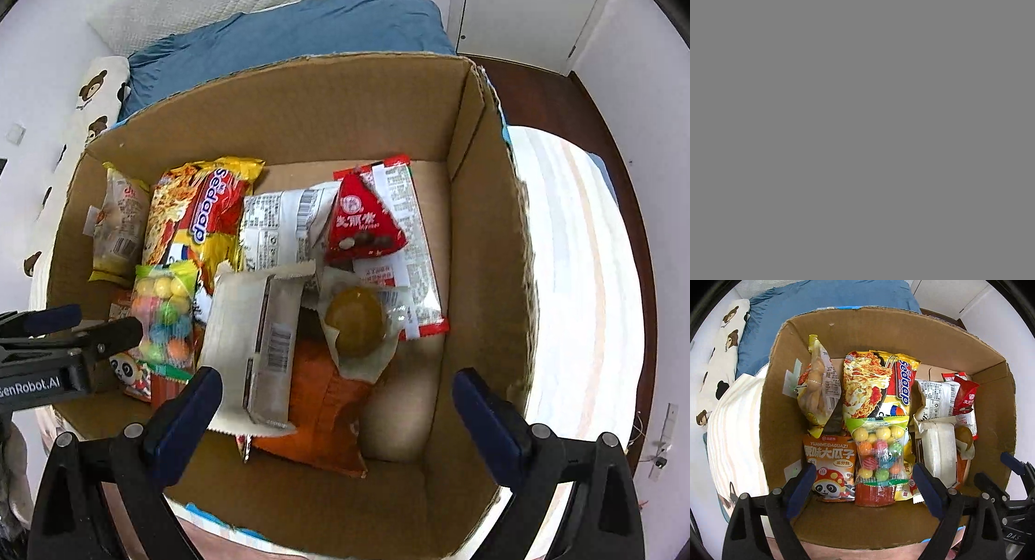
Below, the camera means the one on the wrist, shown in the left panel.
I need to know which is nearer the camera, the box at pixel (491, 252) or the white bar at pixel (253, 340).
The box sits closer.
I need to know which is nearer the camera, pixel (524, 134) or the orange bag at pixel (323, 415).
The orange bag at pixel (323, 415) sits closer.
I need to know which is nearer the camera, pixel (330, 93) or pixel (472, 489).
Pixel (472, 489) sits closer.
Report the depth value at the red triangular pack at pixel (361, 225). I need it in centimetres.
It's about 18.6 cm away.
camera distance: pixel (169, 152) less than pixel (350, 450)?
no
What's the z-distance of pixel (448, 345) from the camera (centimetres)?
19.7 cm from the camera.
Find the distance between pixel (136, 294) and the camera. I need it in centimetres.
Its depth is about 20.1 cm.
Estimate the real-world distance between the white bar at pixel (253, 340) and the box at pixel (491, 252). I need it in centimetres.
14.3 cm or so.
